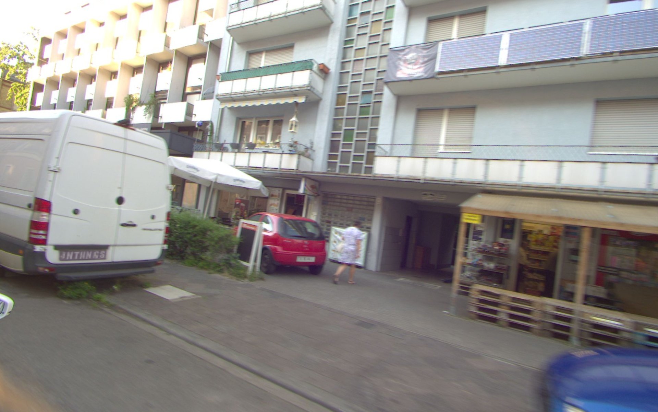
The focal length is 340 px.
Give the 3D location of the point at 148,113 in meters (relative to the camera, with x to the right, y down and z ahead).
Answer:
(-14.06, -7.55, 26.15)

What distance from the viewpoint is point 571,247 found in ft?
27.8

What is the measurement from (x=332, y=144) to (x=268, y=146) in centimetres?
282

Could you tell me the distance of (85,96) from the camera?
109 ft

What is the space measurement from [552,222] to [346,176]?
5.73 metres

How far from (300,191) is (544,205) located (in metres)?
7.09

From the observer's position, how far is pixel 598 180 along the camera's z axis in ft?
23.8

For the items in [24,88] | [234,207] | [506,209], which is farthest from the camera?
[24,88]

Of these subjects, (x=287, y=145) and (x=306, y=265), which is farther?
(x=287, y=145)

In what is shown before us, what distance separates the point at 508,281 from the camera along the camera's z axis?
30.1ft

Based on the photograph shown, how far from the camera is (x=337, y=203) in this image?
12898 mm

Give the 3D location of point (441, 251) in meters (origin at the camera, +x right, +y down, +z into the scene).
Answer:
(5.13, 1.61, 15.66)

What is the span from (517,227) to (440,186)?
234 centimetres

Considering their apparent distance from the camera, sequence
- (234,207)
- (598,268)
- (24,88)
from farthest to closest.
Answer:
1. (24,88)
2. (234,207)
3. (598,268)

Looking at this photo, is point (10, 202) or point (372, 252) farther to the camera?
point (372, 252)

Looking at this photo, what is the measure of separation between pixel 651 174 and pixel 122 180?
10.4 m

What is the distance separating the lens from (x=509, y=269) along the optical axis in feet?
30.0

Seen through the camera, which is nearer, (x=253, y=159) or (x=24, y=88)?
(x=253, y=159)

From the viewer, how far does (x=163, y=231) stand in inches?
231

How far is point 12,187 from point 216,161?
269 inches

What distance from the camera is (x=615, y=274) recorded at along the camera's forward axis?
8.16 meters

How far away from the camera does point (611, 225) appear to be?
5.51 meters

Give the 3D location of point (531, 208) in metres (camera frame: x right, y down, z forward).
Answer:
(3.88, -0.11, 6.52)
